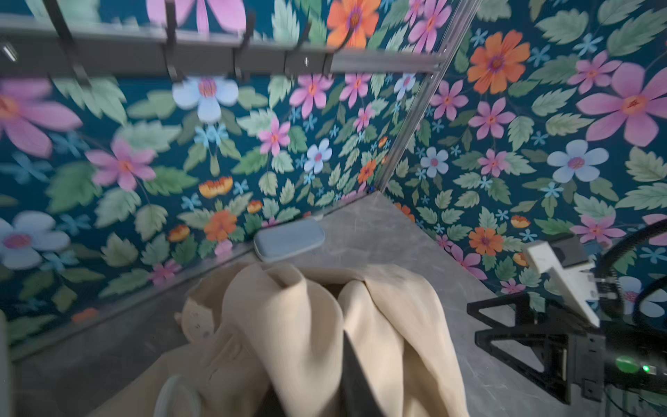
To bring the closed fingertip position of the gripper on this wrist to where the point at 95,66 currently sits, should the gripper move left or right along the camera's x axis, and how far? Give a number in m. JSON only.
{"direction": "left", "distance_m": 0.212}

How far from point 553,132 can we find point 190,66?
0.73 metres

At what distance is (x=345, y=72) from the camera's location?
42.3 cm

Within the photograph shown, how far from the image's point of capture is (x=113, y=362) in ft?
1.22

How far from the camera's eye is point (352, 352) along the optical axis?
0.07 m

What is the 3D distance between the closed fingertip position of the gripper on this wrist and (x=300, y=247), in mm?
478

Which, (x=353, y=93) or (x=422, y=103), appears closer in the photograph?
(x=353, y=93)

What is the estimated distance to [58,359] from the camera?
1.176ft

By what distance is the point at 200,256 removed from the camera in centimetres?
51.9

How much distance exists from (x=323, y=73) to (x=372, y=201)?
19.10 inches

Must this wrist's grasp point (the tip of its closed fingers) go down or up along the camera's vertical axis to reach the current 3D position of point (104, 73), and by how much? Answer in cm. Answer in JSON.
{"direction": "up", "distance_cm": 17.6}

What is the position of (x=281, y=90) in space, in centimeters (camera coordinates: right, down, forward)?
(-6.8, -19.3, 39.9)

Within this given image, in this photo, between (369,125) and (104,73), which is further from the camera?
(369,125)

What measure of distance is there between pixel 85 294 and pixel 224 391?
0.49m

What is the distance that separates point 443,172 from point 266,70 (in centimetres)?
61.4

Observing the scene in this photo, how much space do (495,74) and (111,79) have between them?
0.75 meters

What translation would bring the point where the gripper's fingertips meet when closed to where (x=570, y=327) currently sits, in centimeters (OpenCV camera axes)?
(27.8, 7.0, 16.4)

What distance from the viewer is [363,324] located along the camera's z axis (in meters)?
0.09

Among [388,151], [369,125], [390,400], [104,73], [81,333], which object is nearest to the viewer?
[390,400]

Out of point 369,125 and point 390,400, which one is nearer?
point 390,400

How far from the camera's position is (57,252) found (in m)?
0.33

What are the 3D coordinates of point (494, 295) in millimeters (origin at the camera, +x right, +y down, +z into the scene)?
(489, 223, 655)

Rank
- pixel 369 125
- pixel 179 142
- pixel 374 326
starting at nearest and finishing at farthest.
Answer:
pixel 374 326, pixel 179 142, pixel 369 125

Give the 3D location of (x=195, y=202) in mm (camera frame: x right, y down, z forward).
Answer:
(-231, -14, 431)

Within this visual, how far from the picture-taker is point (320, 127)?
51.6cm

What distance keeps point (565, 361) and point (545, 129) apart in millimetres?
502

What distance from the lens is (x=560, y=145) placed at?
52.8 centimetres
